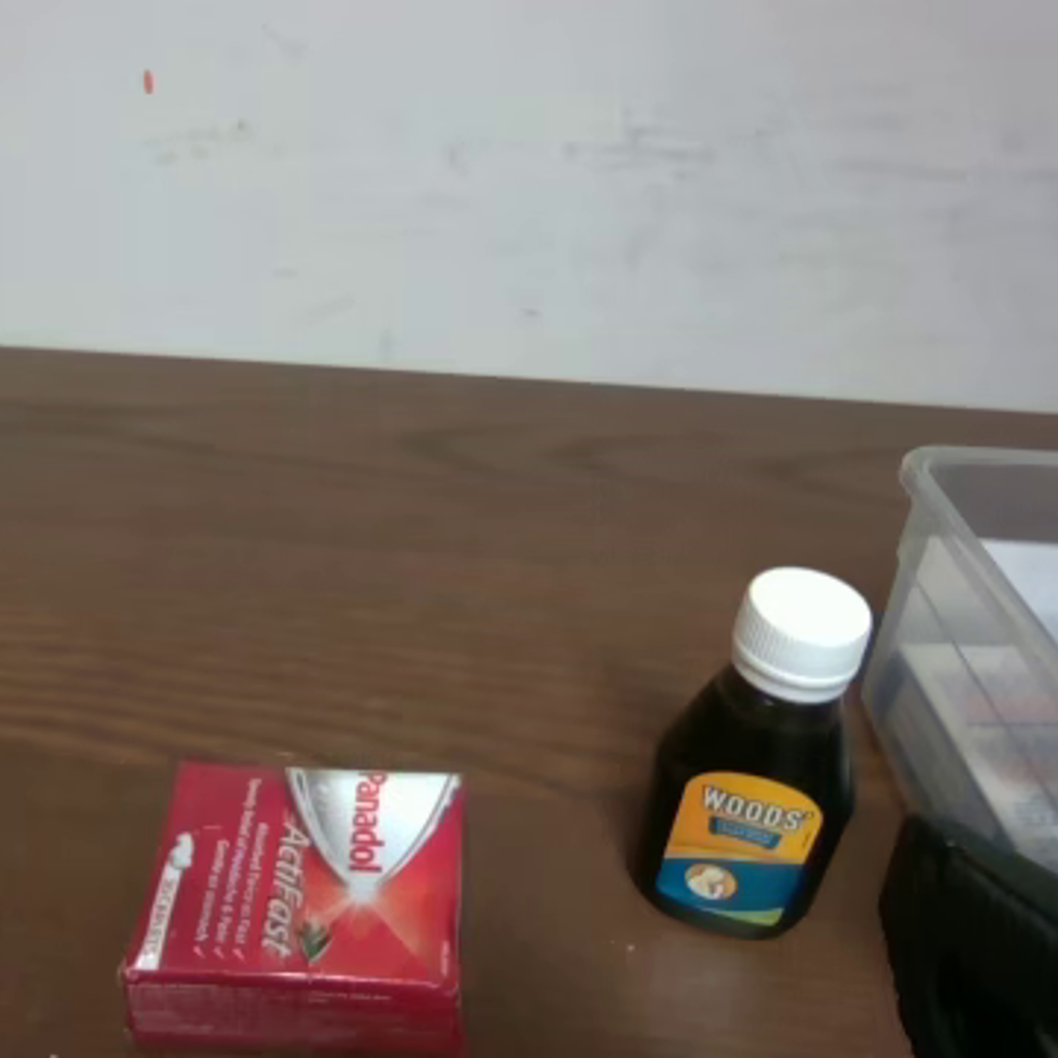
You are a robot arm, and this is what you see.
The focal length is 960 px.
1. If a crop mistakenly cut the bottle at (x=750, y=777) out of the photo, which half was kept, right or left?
left
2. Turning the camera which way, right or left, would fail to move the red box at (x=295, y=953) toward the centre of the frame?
right
